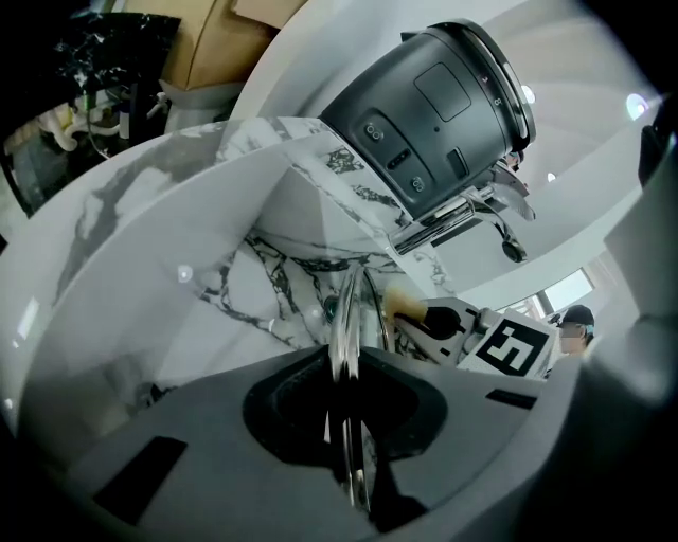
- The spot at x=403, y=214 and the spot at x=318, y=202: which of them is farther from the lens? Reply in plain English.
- The spot at x=403, y=214, it's more distant.
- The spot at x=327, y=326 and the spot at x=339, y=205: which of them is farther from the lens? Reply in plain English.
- The spot at x=327, y=326, it's more distant.
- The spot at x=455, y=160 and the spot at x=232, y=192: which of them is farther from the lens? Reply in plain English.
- The spot at x=455, y=160, it's more distant.
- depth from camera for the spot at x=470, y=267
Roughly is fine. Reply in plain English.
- 437 millimeters or so.
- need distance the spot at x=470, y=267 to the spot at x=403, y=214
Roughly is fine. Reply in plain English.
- Best guess: 383 millimeters.
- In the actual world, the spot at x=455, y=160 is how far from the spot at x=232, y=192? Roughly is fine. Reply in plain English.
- Straight line: 658 millimeters.
